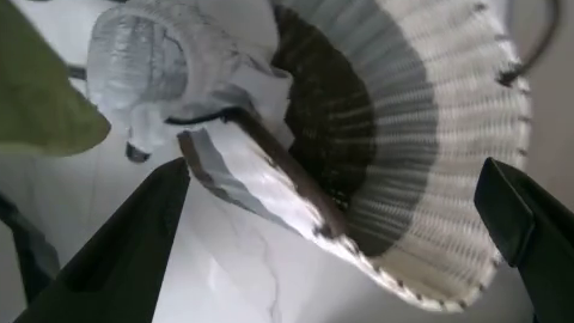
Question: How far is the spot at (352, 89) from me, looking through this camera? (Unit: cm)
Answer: Approximately 68.9 centimeters

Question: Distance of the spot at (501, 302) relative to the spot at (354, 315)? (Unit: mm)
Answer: Approximately 490 millimeters

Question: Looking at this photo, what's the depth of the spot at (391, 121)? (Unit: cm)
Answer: Approximately 64.9 centimeters

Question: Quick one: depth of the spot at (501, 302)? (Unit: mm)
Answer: Approximately 1053 millimeters

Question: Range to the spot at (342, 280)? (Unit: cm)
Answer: Approximately 86.5 centimeters

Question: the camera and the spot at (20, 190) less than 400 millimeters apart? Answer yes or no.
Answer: No

